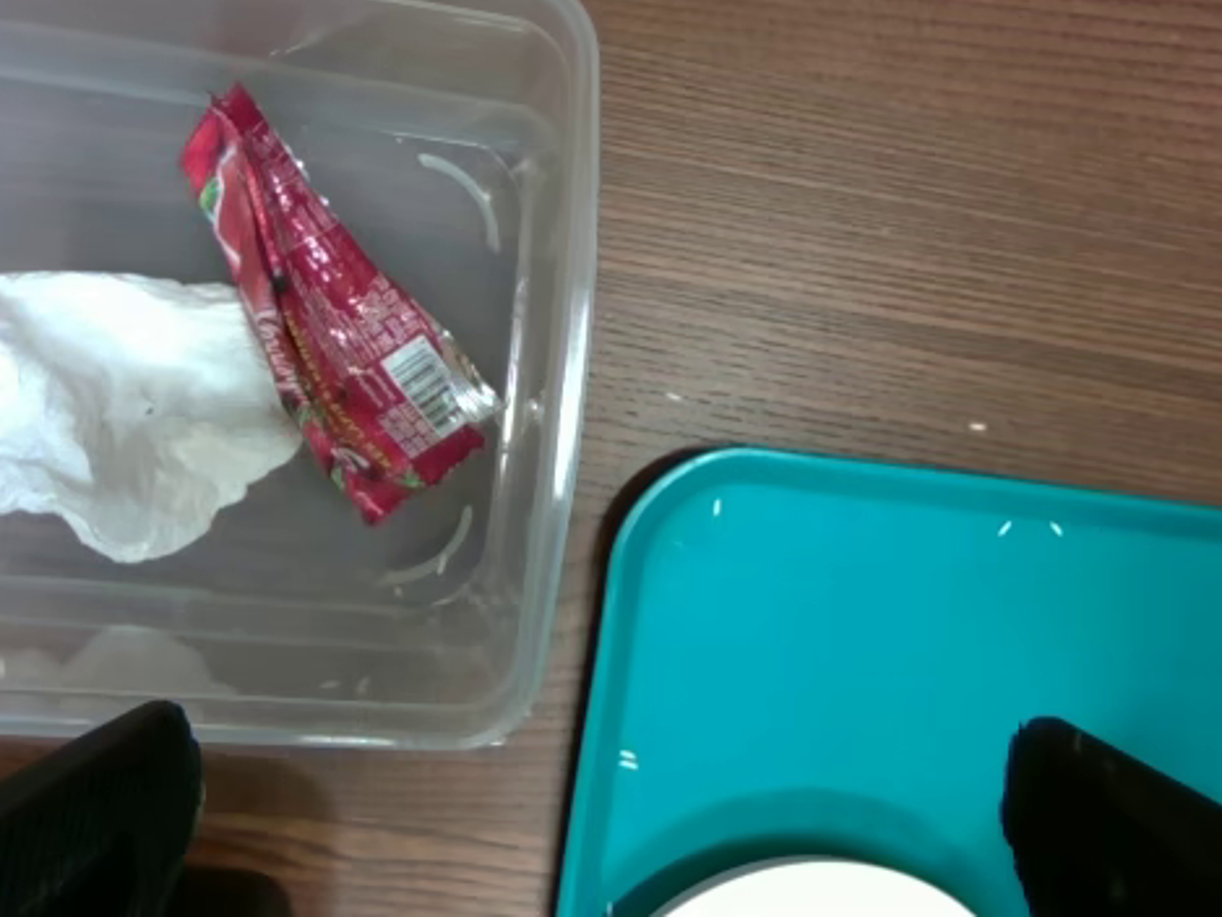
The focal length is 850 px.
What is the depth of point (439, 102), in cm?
28.8
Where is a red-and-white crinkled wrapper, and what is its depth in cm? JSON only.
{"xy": [389, 399], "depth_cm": 27.9}
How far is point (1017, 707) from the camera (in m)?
0.330
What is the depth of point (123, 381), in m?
0.256
